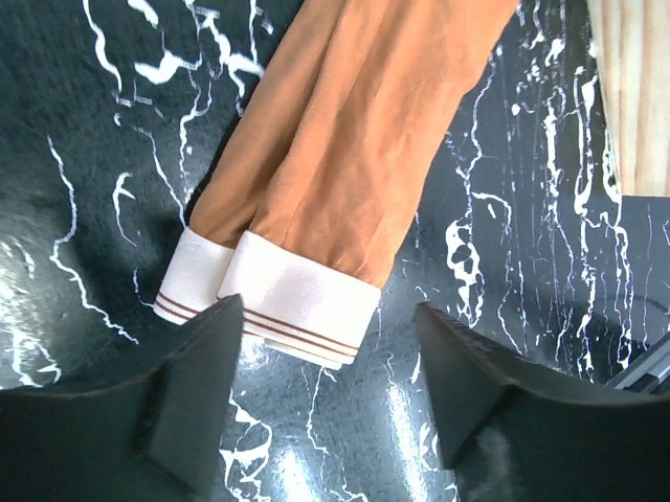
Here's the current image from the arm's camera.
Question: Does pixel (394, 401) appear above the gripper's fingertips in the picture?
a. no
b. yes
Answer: a. no

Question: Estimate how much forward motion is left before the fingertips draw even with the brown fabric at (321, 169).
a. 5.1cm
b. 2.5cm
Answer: a. 5.1cm

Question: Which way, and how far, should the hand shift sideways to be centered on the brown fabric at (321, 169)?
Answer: left by 0.4cm

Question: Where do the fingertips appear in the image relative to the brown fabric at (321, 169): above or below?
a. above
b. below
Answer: b. below

